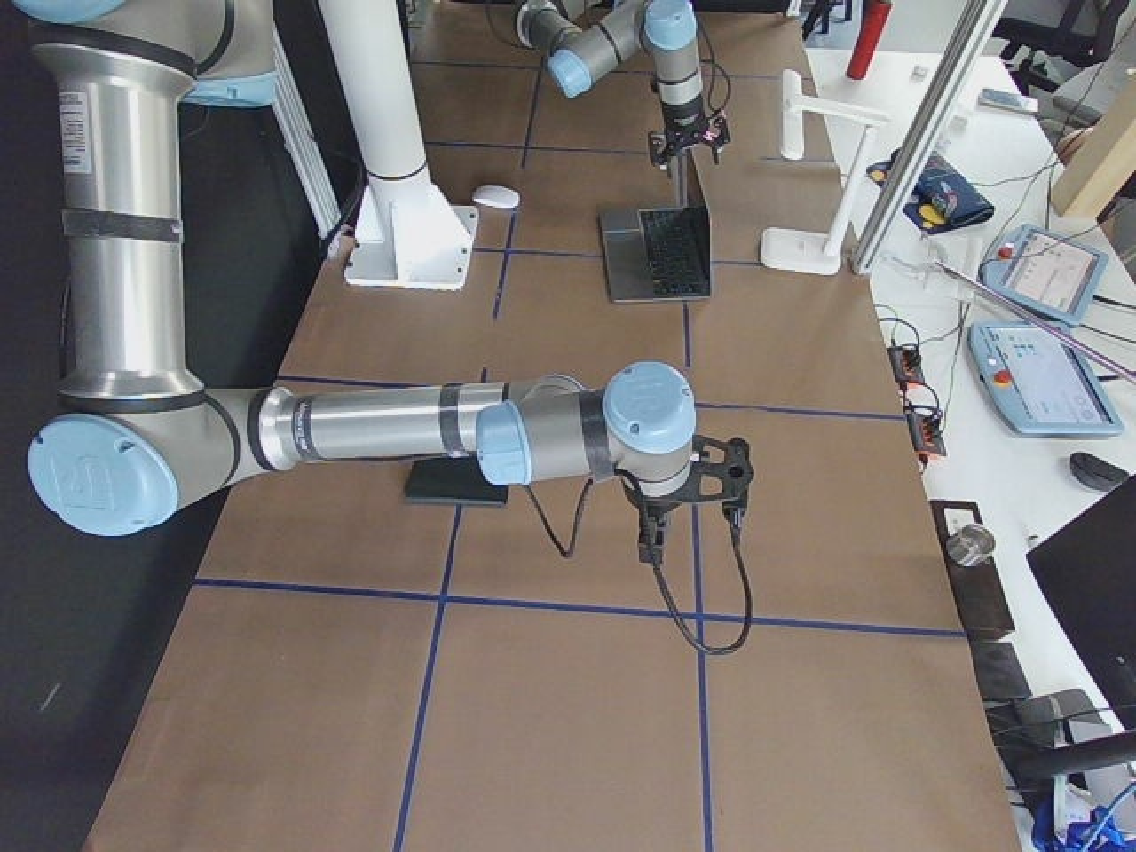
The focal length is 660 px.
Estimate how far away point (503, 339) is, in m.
1.328
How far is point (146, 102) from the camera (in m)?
0.546
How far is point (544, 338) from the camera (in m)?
1.333
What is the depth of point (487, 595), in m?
1.028
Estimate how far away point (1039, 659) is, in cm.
106.7
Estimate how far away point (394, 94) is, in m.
1.150
